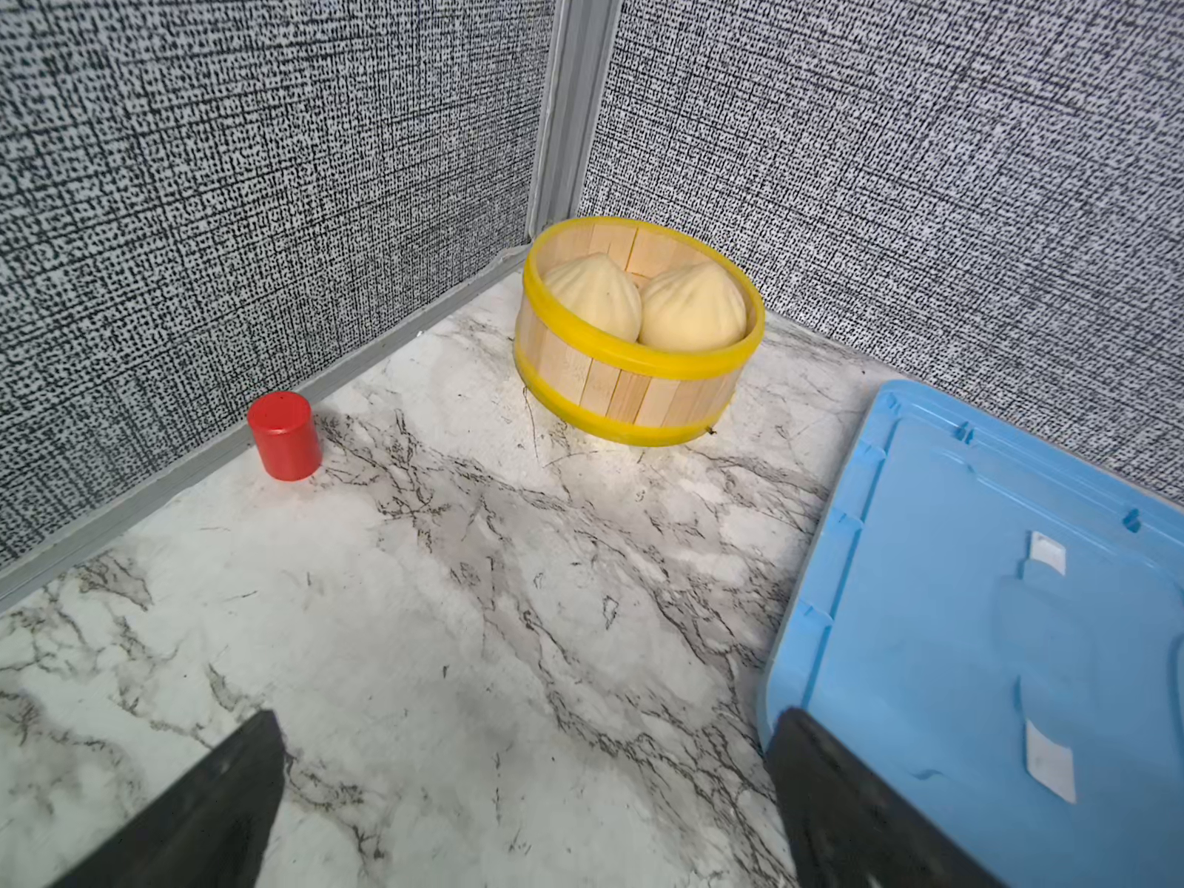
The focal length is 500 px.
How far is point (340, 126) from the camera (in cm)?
31.7
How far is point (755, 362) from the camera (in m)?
0.403
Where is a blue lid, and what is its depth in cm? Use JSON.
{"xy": [994, 645], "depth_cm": 26.0}
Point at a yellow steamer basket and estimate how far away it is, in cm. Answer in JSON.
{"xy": [644, 396], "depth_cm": 29.7}
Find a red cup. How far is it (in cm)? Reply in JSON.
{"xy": [278, 417], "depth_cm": 24.7}
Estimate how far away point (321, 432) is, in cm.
29.2
